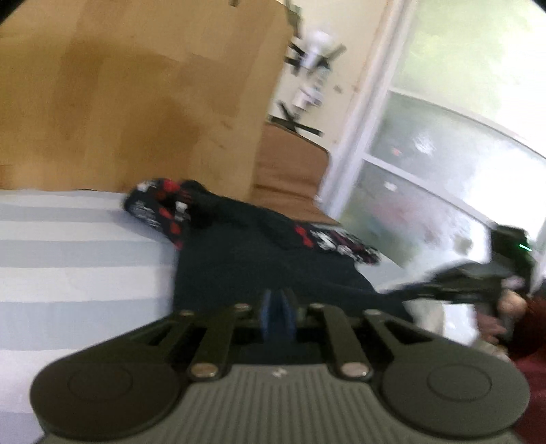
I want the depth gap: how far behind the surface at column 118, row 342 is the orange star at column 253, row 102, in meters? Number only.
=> not in frame
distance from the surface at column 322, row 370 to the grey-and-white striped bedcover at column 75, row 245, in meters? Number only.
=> 0.377
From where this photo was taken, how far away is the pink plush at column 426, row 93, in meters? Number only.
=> not in this picture
